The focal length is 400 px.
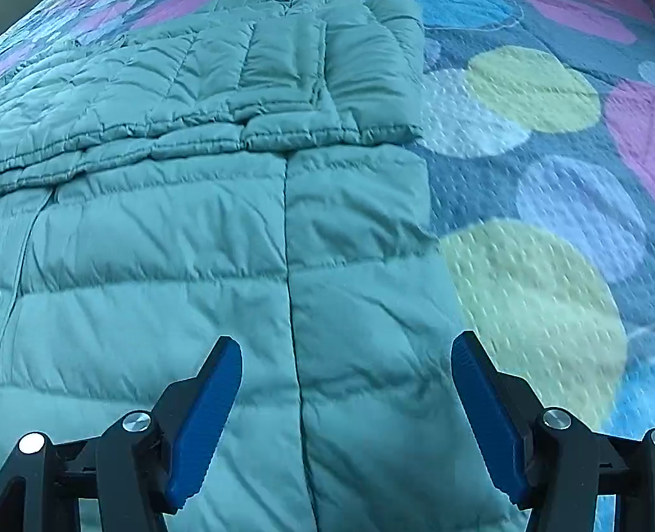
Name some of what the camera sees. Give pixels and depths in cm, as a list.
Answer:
- large green quilted jacket (163, 263): 15.4 cm

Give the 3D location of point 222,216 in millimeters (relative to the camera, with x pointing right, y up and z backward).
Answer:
(-46, 21, -164)

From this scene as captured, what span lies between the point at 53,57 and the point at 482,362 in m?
0.457

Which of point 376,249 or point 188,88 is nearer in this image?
point 376,249

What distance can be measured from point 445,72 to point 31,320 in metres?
0.290

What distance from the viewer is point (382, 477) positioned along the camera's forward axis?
11.0cm

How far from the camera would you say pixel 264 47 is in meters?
0.235

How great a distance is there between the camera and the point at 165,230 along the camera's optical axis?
16.3 cm

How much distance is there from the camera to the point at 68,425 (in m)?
0.117

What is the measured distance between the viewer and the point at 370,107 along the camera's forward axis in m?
0.187

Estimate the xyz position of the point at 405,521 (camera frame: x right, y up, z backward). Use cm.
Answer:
(2.3, -8.0, -10.2)

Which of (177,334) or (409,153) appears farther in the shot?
(409,153)

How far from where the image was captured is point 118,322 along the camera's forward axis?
14.2 centimetres

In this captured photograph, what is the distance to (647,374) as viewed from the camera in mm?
121

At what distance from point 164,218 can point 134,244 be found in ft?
0.059

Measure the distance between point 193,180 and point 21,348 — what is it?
0.118 m

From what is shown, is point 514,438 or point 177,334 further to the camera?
point 177,334

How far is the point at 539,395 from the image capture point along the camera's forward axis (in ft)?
0.422
